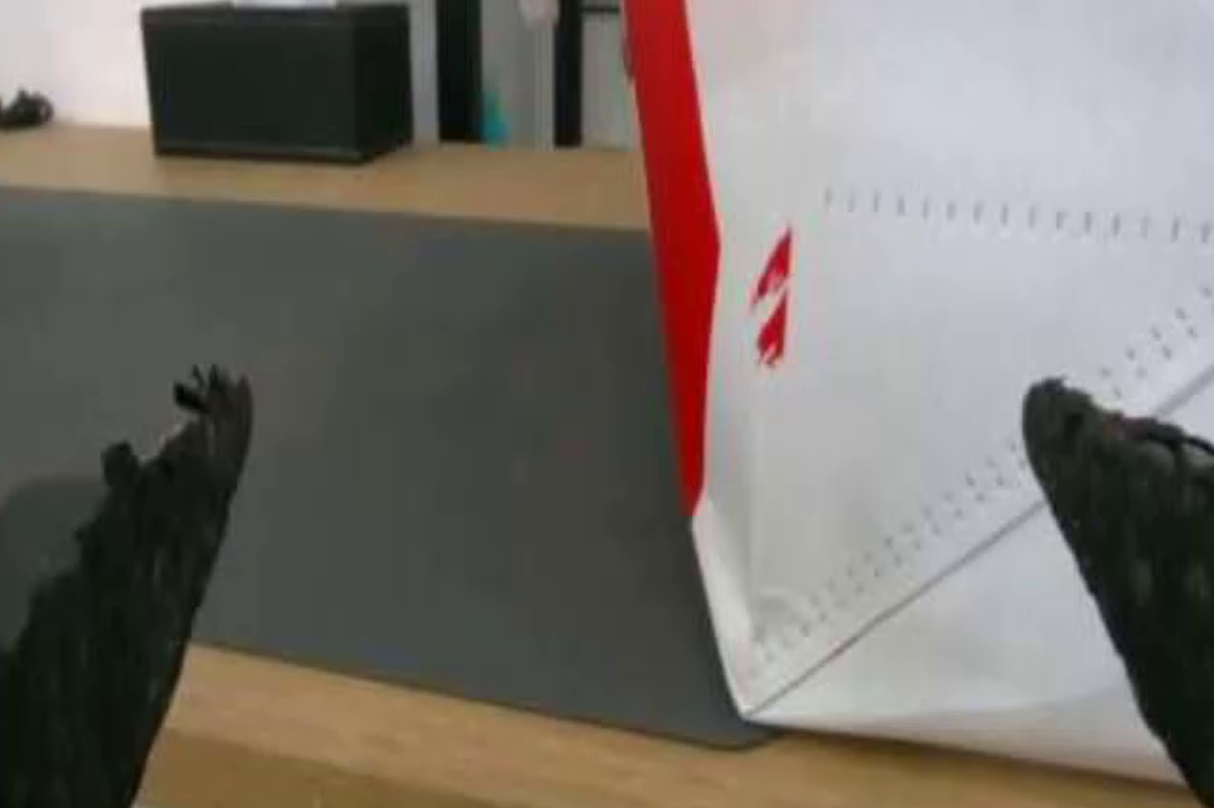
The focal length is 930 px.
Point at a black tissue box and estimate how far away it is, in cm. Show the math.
Pixel: (249, 80)
Endpoints: (148, 81), (409, 83)
Apparent size = √((409 − 148)² + (83 − 81)²) = 261 px
Physical size ≈ 22.9 cm
Depth = focal length × physical size / apparent size = 930 × 22.9 / 261 = 81.6 cm
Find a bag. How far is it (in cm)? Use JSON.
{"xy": [1051, 42], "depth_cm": 19.1}
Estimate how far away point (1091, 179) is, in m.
0.196
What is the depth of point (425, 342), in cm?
46.8
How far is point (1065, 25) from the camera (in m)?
0.190
